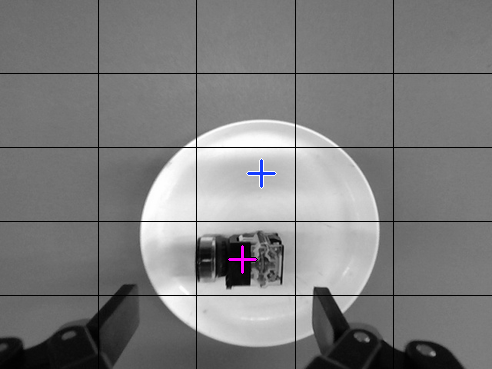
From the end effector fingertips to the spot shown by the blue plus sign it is 10.4 centimetres.
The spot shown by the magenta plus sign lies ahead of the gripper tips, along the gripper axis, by 5.6 centimetres.
